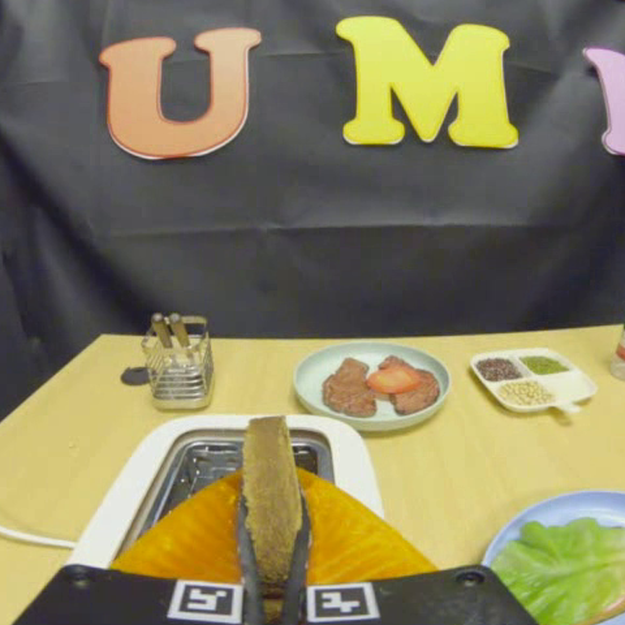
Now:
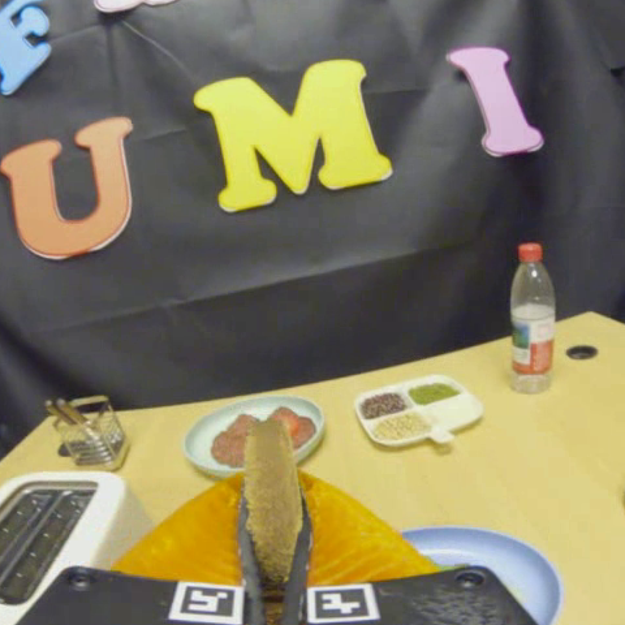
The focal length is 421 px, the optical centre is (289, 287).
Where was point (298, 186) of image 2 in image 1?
[427, 135]
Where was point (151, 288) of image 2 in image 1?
[252, 210]
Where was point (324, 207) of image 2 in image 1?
[447, 161]
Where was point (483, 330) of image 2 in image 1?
[564, 316]
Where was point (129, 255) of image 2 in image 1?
[232, 168]
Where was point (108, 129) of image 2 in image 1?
[234, 37]
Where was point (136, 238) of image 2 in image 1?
[243, 152]
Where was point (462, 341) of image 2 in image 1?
[548, 323]
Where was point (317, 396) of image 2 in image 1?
[431, 350]
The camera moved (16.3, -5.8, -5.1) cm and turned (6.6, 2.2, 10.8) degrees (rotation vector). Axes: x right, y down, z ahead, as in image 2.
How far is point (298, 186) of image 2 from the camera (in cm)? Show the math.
Same point in image 1: (427, 135)
Lens distortion: too large to triangulate
Depth by eye ≈ 82.0 cm
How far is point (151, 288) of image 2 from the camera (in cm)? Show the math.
Same point in image 1: (252, 210)
Lens distortion: too large to triangulate
Depth by eye ≈ 83.0 cm
